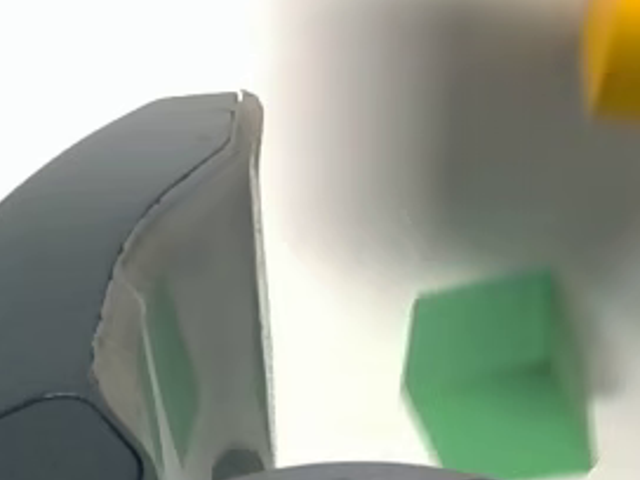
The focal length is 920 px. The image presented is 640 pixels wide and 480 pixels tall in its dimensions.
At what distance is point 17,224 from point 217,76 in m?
0.16

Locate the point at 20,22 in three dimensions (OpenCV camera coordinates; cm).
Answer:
(-8.4, -6.1, 24.7)

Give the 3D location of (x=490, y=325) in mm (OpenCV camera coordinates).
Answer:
(46, 23, 256)

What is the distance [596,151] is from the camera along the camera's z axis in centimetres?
24.2

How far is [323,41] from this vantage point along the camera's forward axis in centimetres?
23.6

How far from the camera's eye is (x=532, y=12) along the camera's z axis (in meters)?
0.22

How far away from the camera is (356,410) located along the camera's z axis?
308 mm

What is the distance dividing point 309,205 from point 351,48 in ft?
0.17

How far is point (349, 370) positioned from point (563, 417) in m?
0.08

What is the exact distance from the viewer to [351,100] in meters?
0.24

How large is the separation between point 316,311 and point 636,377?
9.6 centimetres

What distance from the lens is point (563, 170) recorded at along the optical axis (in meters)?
0.25

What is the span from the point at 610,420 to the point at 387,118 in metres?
0.12

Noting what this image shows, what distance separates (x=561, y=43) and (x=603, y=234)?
0.06 m

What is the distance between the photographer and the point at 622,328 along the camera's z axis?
0.27 meters

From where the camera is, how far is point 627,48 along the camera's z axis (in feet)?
0.61

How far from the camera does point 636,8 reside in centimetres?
18.0

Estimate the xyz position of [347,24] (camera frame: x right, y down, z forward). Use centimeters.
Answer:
(0.7, -5.5, 23.3)
